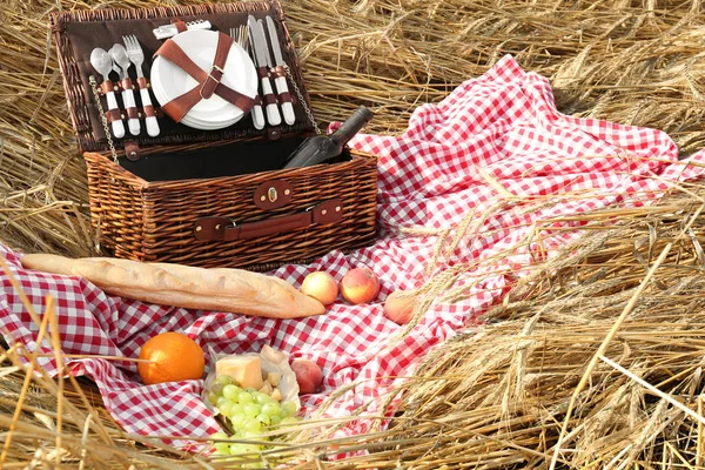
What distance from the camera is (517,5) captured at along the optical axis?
13.9 ft

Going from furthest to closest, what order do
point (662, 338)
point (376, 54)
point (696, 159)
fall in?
point (376, 54) → point (696, 159) → point (662, 338)

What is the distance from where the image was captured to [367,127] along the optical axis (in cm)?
350

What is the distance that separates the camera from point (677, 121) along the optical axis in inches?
132

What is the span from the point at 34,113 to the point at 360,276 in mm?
1355

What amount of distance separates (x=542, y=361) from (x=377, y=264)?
105cm

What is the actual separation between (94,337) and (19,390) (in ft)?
1.15

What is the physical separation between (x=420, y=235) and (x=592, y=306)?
964 mm

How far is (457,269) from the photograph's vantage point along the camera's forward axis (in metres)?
2.17

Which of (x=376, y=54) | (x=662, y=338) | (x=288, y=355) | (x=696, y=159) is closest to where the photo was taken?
(x=662, y=338)

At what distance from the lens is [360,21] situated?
3982mm

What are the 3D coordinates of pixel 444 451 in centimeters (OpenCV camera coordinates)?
(18, 41, 178)

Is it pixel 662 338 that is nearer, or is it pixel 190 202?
pixel 662 338

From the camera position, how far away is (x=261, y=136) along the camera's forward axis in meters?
3.24

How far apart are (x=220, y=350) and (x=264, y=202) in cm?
49

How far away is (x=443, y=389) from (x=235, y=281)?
75 cm

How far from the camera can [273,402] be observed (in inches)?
82.1

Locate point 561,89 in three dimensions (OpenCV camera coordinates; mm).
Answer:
(806, -561, 3607)

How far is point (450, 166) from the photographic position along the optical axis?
3209 millimetres

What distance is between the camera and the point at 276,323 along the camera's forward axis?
2.58 metres

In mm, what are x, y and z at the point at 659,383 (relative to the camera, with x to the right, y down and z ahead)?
(618, 299, 1879)

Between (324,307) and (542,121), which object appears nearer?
(324,307)

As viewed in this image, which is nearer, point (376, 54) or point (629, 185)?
point (629, 185)
